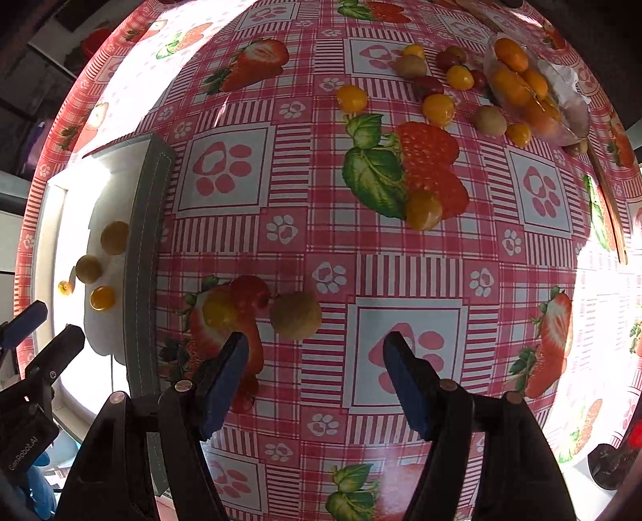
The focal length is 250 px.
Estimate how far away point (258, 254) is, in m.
0.15
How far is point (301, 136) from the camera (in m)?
0.15
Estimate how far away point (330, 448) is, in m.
0.13
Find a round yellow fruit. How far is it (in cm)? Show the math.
Position in the image: (295, 314)
Endpoints: (269, 316), (321, 316)
Size in pixels = 321 − 269 = 52 px
Physical size ≈ 2.7 cm
Depth = focal length × physical size / size in pixels = 250 × 2.7 / 52 = 13.0 cm
